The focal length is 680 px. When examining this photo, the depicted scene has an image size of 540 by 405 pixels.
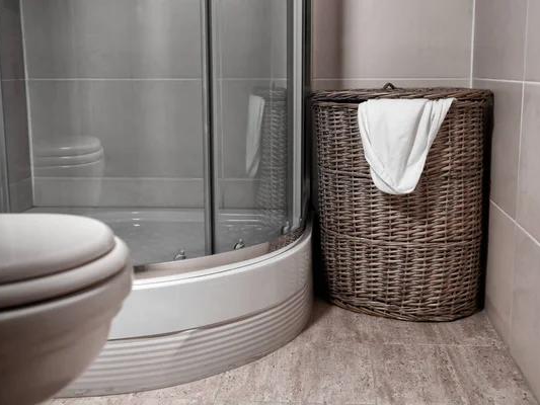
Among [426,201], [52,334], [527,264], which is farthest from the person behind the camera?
[426,201]

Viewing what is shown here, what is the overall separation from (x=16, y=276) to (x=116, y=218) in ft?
3.47

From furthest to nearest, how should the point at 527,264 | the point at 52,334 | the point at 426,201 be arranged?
the point at 426,201 → the point at 527,264 → the point at 52,334

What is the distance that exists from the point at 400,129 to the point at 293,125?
334mm

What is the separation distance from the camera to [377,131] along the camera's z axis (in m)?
1.60

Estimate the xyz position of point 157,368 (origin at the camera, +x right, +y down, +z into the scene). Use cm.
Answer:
(-23, 34, 138)

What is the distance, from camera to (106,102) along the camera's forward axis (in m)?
1.59

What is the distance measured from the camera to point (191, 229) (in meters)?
1.54

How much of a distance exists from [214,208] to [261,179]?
169mm

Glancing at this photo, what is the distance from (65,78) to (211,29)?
402 mm

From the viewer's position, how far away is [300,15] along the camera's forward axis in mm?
1804

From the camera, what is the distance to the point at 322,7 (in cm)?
203

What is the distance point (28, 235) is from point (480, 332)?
1264 millimetres

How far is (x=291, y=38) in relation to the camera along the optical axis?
175cm

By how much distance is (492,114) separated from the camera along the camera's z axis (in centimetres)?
173

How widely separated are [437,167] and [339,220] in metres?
0.29

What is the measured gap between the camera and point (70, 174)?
162cm

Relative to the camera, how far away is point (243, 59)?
151 centimetres

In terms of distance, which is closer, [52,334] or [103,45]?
[52,334]

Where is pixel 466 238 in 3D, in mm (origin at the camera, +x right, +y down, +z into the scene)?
(503, 92, 1723)

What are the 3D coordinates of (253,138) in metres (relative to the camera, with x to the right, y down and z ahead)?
(-0.04, -0.15, 1.58)

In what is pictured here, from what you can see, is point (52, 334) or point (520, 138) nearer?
point (52, 334)

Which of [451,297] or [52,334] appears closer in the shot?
[52,334]
